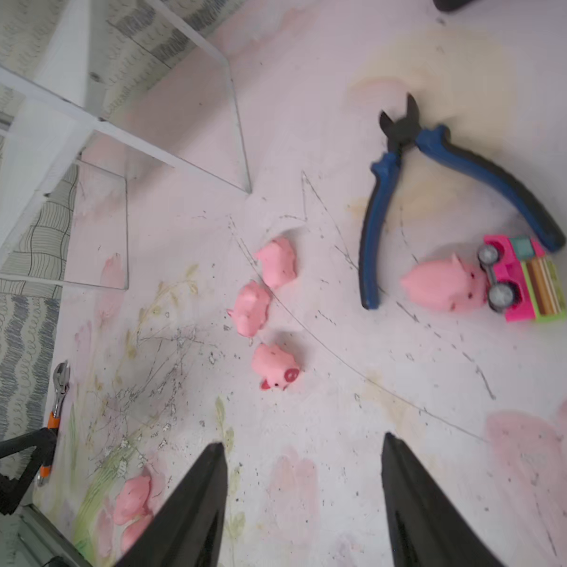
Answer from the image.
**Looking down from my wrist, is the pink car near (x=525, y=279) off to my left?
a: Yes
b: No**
b: No

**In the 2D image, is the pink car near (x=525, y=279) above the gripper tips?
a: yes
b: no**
a: yes

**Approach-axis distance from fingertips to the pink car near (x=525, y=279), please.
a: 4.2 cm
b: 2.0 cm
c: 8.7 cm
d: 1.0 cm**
c: 8.7 cm

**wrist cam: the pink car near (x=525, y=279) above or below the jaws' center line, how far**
1.3 cm up

